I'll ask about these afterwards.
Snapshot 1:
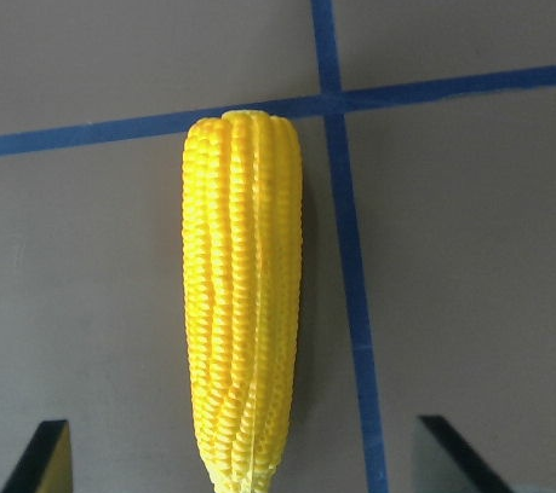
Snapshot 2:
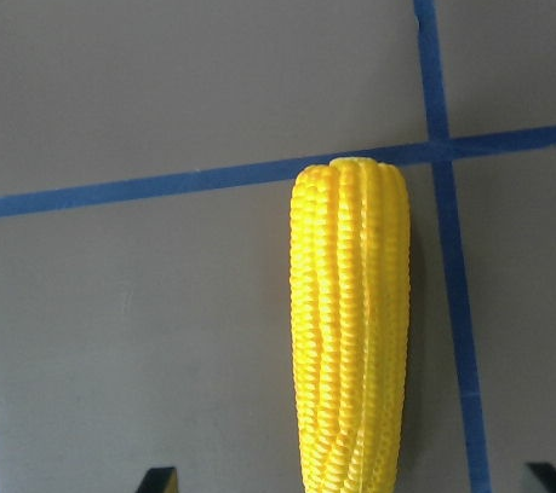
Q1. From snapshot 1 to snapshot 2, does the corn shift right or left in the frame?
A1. right

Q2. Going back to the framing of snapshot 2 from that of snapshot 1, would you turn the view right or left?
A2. left

